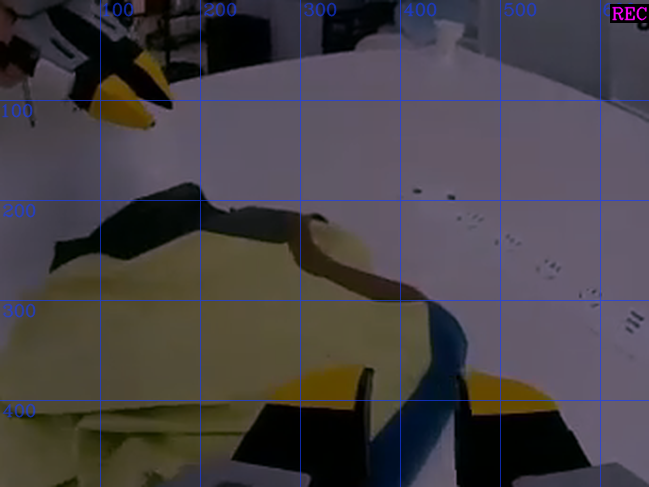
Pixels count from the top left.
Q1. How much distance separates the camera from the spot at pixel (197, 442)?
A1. 16.4 cm

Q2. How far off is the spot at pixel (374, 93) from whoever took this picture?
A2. 58.4 cm

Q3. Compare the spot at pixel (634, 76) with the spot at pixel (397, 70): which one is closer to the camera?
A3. the spot at pixel (397, 70)

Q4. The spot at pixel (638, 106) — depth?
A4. 168.5 cm

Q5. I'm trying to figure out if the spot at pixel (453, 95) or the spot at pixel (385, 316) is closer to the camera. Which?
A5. the spot at pixel (385, 316)

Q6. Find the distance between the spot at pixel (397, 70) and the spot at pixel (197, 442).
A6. 69.7 cm

